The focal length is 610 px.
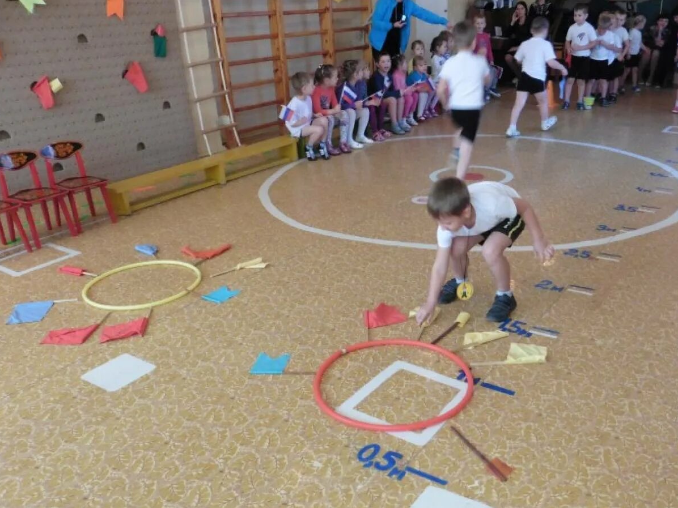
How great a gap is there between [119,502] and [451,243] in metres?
1.73

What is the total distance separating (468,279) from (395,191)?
191cm

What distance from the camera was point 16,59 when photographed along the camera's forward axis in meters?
5.01

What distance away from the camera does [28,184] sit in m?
5.30

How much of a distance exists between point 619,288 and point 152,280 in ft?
8.69

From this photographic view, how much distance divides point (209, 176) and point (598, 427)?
174 inches

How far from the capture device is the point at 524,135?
6.96 meters

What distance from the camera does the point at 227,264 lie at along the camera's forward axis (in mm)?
3806

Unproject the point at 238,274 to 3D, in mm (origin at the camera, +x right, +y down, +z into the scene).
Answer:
(-608, 123, 3656)

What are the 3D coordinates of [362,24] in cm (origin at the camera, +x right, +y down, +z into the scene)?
(33, -321, 845)

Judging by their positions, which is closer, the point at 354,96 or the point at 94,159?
the point at 94,159

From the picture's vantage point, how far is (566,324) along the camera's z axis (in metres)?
2.88

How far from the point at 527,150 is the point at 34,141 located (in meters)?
4.68

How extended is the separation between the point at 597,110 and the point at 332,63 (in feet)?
11.9

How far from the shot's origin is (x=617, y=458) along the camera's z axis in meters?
2.01

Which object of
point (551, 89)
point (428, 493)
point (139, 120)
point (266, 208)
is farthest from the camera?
point (551, 89)

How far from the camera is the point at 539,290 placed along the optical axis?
3.24 m

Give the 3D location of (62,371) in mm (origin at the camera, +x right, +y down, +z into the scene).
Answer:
(-1255, 532, 2743)

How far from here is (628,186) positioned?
491 centimetres

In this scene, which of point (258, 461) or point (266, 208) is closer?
point (258, 461)

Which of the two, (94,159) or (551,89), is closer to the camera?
(94,159)

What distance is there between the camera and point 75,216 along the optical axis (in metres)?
4.59

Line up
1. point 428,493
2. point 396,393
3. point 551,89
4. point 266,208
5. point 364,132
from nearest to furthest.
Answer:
point 428,493 → point 396,393 → point 266,208 → point 364,132 → point 551,89
